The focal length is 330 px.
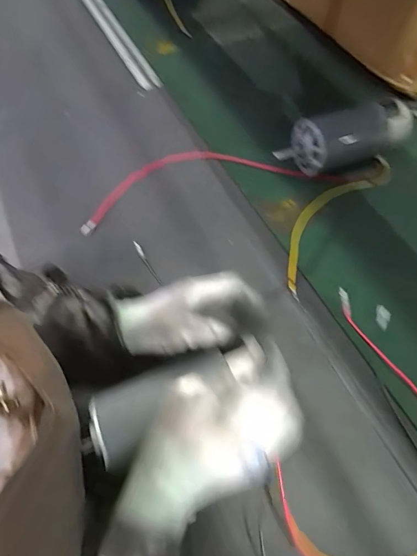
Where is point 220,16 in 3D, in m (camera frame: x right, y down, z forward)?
(0.035, -0.634, 0.865)

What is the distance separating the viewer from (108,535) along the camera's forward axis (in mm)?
201

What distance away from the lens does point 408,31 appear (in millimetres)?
806

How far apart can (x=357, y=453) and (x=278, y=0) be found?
1.035 meters

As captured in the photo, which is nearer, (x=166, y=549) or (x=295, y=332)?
(x=166, y=549)

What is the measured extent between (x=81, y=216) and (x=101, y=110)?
0.658 feet

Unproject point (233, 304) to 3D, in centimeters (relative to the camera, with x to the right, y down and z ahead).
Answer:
(2.4, 2.6, 30.6)

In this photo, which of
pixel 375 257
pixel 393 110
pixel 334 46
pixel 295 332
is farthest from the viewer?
pixel 334 46

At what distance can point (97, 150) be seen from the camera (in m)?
0.671

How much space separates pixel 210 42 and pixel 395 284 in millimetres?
713

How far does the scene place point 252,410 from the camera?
22.2 centimetres

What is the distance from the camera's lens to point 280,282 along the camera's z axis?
0.436 metres

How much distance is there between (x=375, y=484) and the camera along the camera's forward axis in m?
0.311

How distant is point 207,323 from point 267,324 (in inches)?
2.36

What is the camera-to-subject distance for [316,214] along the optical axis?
500 mm

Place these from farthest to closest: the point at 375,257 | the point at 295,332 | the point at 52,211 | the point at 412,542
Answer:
the point at 52,211 > the point at 375,257 > the point at 295,332 > the point at 412,542

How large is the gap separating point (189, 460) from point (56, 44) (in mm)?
901

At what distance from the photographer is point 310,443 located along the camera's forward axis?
0.338m

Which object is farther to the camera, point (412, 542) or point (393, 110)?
point (393, 110)

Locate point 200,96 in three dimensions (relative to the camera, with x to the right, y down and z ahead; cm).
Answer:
(-1.3, -37.0, 71.9)

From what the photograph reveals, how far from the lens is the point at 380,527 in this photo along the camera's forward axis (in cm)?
28.9

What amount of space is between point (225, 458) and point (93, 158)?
2.051 feet
